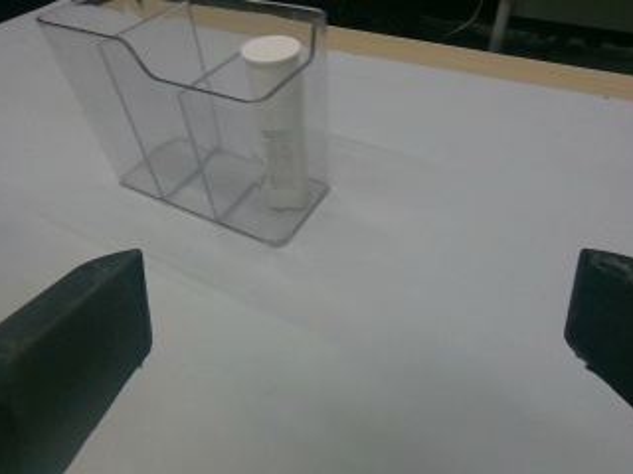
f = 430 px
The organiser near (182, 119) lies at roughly 19.4 centimetres from the camera.
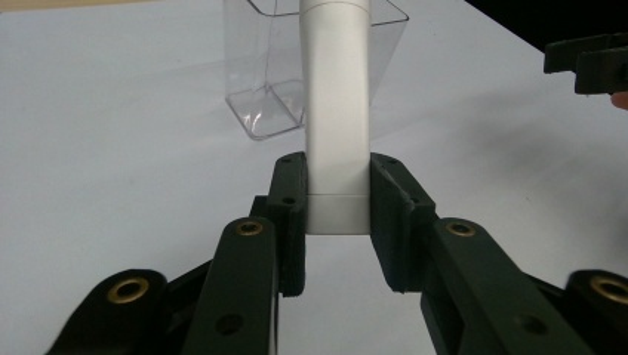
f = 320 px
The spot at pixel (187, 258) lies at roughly 18.9 centimetres from the camera.
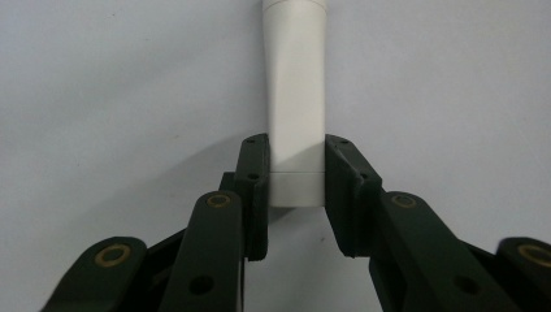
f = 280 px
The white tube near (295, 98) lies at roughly 9.7 centimetres from the camera.
